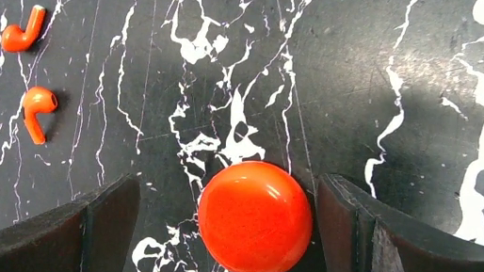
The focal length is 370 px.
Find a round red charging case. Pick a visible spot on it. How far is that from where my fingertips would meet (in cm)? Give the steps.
Where the fingertips would meet: at (227, 180), depth ≈ 14.9 cm
Round red charging case: at (254, 218), depth ≈ 14.6 cm
Forward = object depth - fingertip depth = 14.6 - 14.9 = -0.3 cm
Right of the fingertips ≈ 1.1 cm
Down from the fingertips ≈ 1.5 cm
Distance = √(forward² + right² + down²) = √((-0.3)² + 1.1² + 1.5²) = 1.9 cm
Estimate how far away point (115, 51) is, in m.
0.192
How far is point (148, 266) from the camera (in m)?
0.194
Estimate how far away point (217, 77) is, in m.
0.172
